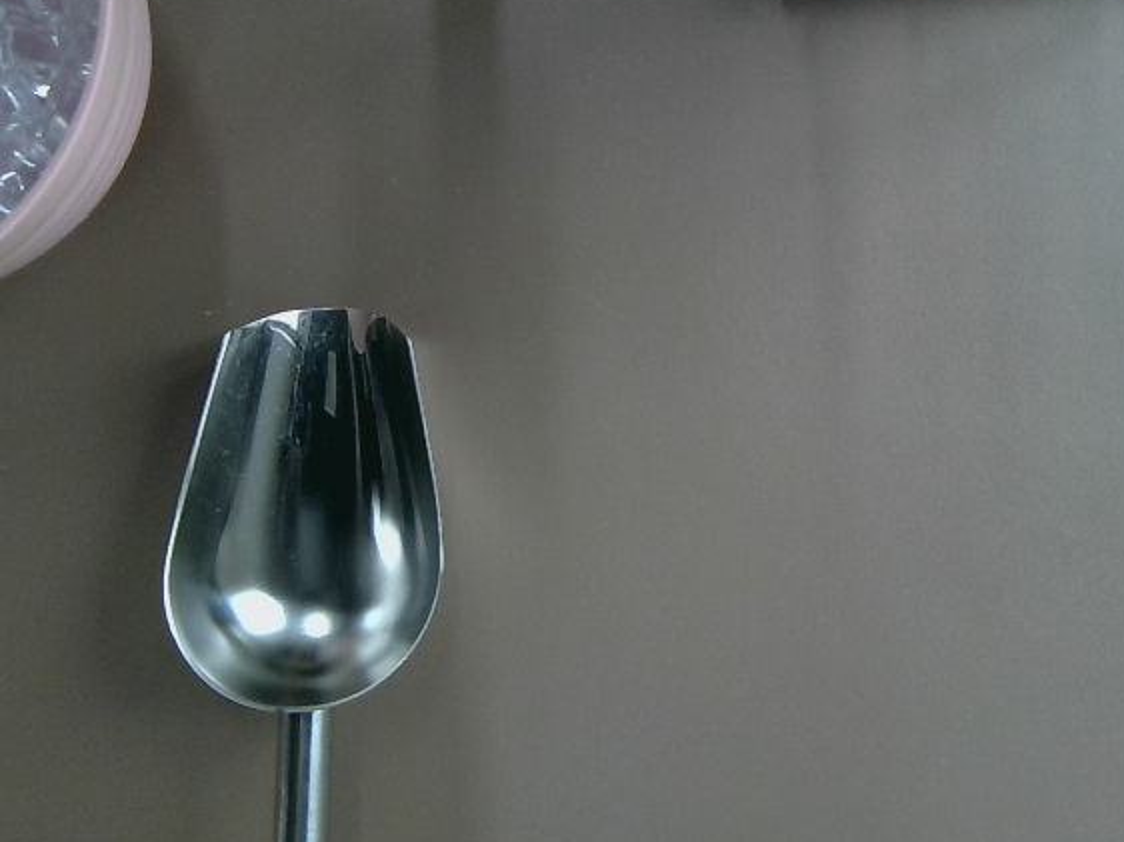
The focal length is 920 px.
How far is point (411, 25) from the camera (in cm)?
36.9
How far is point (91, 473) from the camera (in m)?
0.362
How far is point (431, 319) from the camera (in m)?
0.369
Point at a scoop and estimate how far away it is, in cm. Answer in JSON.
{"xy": [305, 545], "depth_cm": 34.5}
